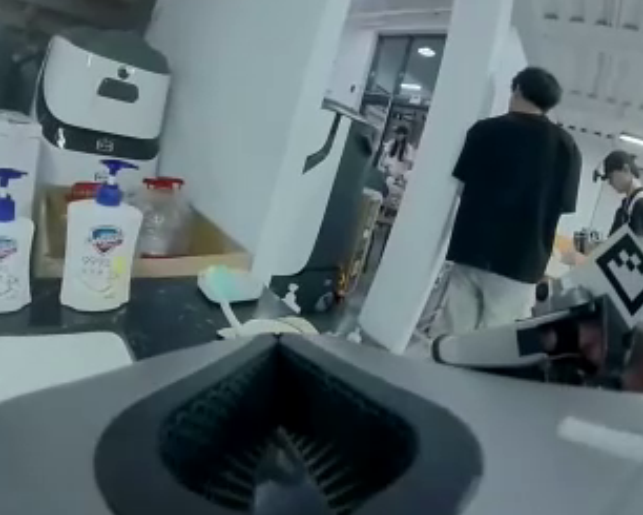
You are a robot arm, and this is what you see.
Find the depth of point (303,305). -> Roughly 1.61 m.
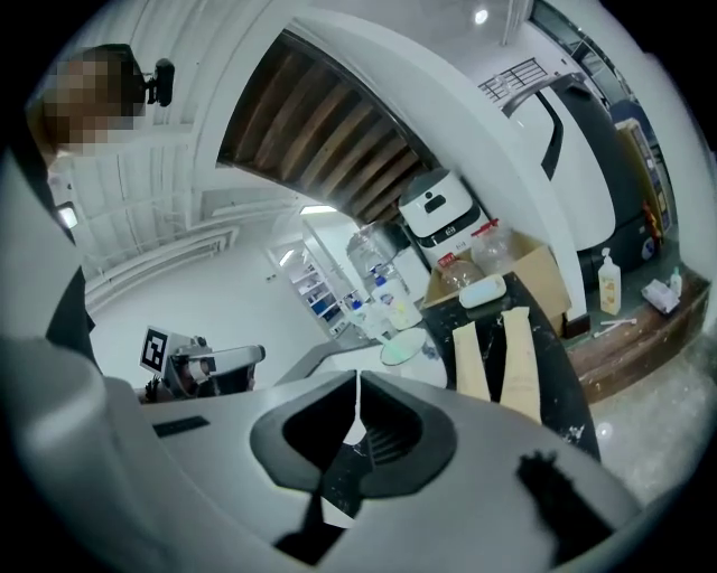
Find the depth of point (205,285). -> Roughly 1.75 m.
